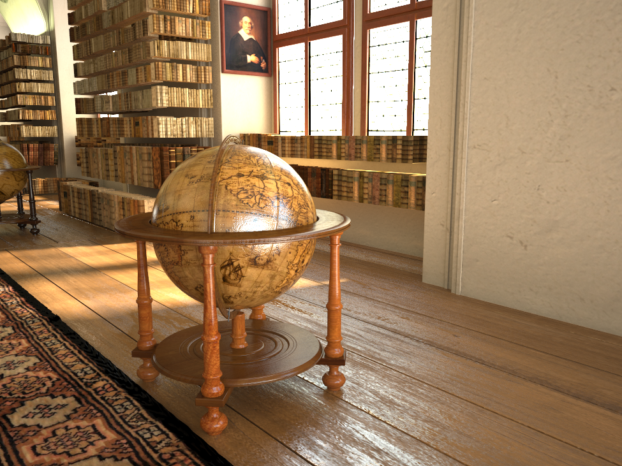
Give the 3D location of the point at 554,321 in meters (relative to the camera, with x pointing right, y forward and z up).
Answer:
(1.92, 4.42, -0.70)

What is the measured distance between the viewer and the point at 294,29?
322 inches

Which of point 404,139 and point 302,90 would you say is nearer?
point 404,139

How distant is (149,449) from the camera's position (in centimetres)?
257

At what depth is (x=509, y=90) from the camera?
15.1 ft

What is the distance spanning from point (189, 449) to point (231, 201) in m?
1.16

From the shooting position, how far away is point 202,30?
792 centimetres

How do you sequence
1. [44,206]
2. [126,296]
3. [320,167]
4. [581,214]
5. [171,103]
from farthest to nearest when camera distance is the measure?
[44,206] > [171,103] > [320,167] > [126,296] > [581,214]

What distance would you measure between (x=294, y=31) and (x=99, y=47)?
3.34 metres

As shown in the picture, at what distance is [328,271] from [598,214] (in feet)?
9.17

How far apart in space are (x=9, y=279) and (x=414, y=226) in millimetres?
4446

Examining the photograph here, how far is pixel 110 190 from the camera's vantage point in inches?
362

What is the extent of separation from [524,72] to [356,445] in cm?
326

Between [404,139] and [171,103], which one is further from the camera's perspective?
[171,103]

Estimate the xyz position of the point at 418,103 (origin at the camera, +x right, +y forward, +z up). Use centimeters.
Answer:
(125, 656, 150)

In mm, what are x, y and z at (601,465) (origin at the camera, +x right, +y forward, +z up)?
(1288, 2487, -1030)

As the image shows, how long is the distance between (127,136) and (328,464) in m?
7.27

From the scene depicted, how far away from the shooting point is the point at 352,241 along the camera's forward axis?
304 inches

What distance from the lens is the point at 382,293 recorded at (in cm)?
522

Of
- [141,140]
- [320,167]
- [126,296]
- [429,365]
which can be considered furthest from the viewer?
[141,140]

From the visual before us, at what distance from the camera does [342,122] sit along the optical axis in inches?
296

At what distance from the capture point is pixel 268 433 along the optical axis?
109 inches

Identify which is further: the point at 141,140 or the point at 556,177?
the point at 141,140
